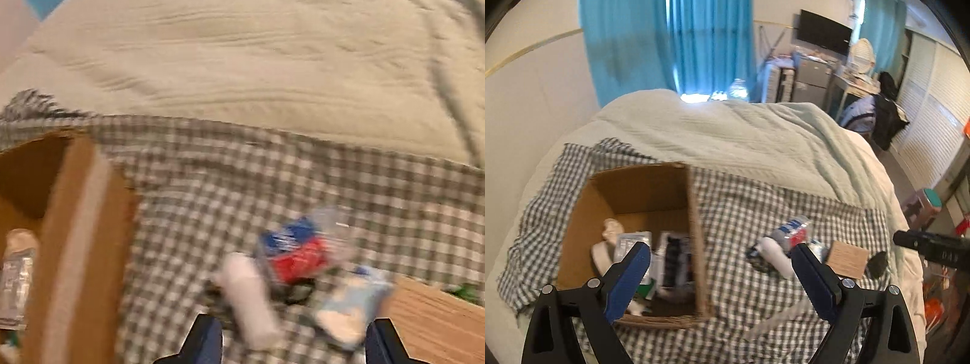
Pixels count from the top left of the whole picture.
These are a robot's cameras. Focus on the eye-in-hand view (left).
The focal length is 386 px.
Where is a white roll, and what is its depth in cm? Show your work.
Pixel: (249, 301)
Edge pixels: (226, 255), (271, 350)
Apparent span = √((271 − 226)² + (350 − 255)²) = 105 px
Actual span ≈ 9.7 cm
Distance from the camera = focal length × actual span / apparent span = 386 × 9.7 / 105 = 35.7 cm
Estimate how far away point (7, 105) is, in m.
0.56
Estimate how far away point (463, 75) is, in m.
0.43
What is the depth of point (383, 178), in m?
0.39
